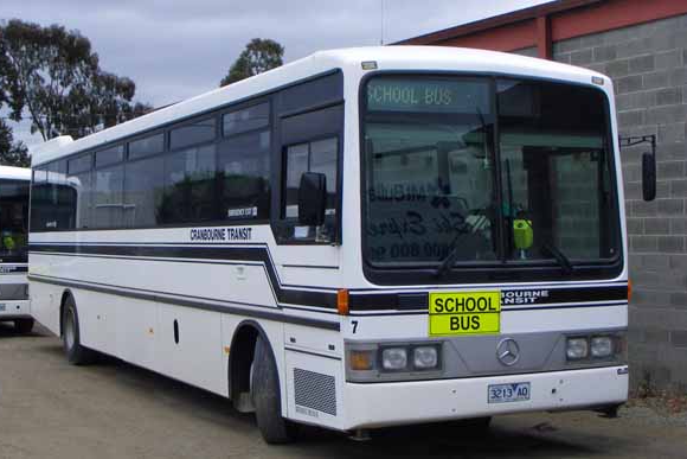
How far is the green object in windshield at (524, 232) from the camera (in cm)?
804.7
